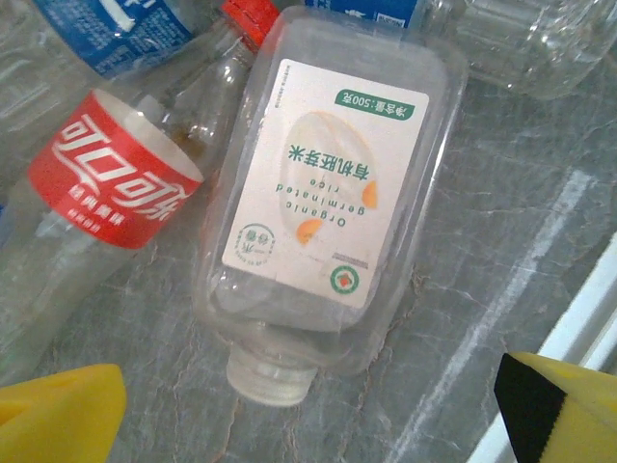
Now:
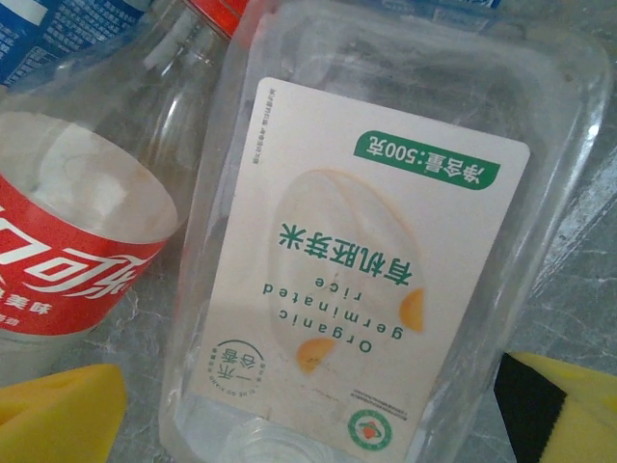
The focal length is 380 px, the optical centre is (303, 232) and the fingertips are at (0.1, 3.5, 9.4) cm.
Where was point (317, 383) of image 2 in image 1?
[310, 251]
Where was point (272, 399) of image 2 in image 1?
[279, 265]
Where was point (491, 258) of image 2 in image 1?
[411, 160]
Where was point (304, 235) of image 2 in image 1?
[304, 152]
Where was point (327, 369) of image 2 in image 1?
[316, 240]
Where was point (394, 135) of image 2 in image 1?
[358, 91]
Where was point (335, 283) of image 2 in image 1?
[323, 181]
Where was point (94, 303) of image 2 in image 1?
[149, 223]
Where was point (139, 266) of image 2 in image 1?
[181, 200]
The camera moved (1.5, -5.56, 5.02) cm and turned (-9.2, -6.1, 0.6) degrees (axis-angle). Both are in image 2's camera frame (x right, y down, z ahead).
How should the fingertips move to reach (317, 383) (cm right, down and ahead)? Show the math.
Same point in image 1: (310, 251)
Lens distortion: small
With the camera's turn undone = (310, 251) rotated by (9.2, 6.1, -0.6) degrees = (351, 189)
Disparity in y = 189 - 383 = -194 px
Pixels from centre = 189 - 232 = -43 px
Depth = (focal length × move down - pixels from centre × move ahead) / disparity = (380 × (-5.56) - (-43) × 5.02) / (-194) = (-2112.8 - (-215.86)) / (-194) = -1896.94 / (-194) = 9.8 cm
Right of the camera = (x - centre x) × depth / focal length = (317 - 303) × 9.8 / 380 = 0.4 cm
Down from the camera = (y - centre y) × depth / focal length = (383 - 232) × 9.8 / 380 = 3.9 cm
From the fingertips = (right, down, depth) - fingertips = (0.4, 3.9, 9.8) - (0.1, 3.5, 9.4) = (0.3, 0.4, 0.4) cm
Would closing now pinch that exact spot? yes
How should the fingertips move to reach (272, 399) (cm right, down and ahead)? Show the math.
Same point in image 1: (279, 265)
Lens distortion: small
With the camera's turn undone = (279, 265) rotated by (9.2, 6.1, -0.6) degrees = (320, 204)
Disparity in y = 204 - 399 = -195 px
Pixels from centre = 204 - 232 = -28 px
Depth = (focal length × move down - pixels from centre × move ahead) / disparity = (380 × (-5.56) - (-28) × 5.02) / (-195) = (-2112.8 - (-140.56)) / (-195) = -1972.24 / (-195) = 10.1 cm
Right of the camera = (x - centre x) × depth / focal length = (272 - 303) × 10.1 / 380 = -0.8 cm
Down from the camera = (y - centre y) × depth / focal length = (399 - 232) × 10.1 / 380 = 4.4 cm
From the fingertips = (right, down, depth) - fingertips = (-0.8, 4.4, 10.1) - (0.1, 3.5, 9.4) = (-0.9, 0.9, 0.7) cm
Would closing now pinch that exact spot? maybe
